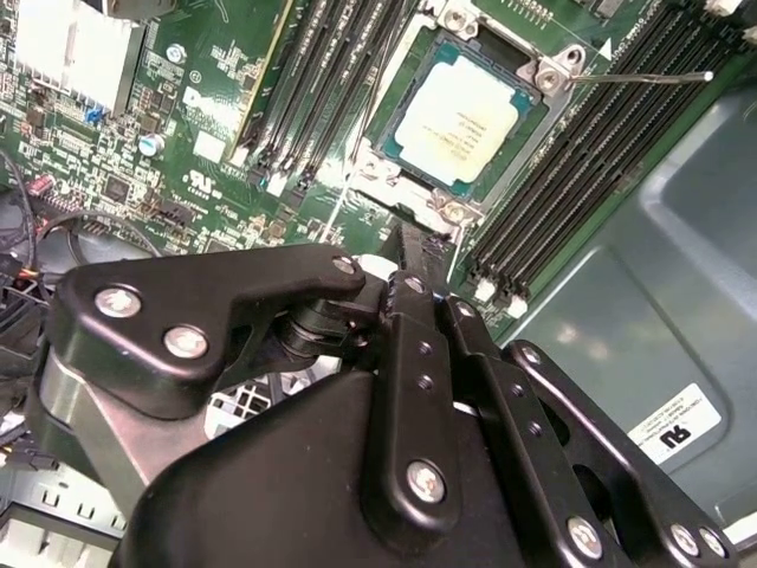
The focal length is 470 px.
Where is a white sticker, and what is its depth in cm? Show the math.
Position in the image: (690, 414)
Edges: (661, 408), (689, 443)
Span in pixels = sqrt((689 - 661)^2 + (443 - 408)^2) = 45 px
Physical span ≈ 1.4 cm
Distance = focal length * physical span / span in pixels = 470 * 1.4 / 45 = 14.6 cm
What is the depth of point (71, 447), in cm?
7.3
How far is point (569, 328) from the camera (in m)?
0.223
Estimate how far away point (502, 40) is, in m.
0.191
